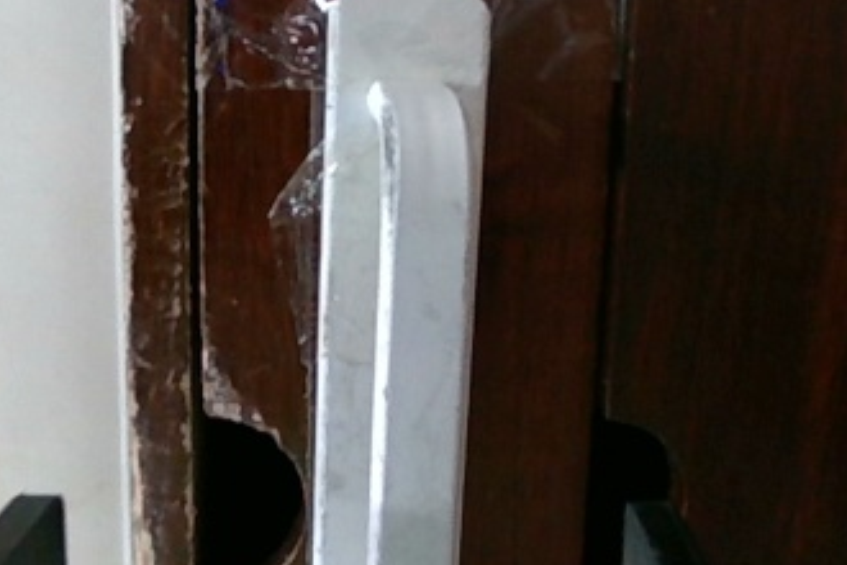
Q1. In a straight line, how far is the white bar handle at column 393, row 394 from the fingertips? No need to be exact.
A1. Around 16 millimeters.

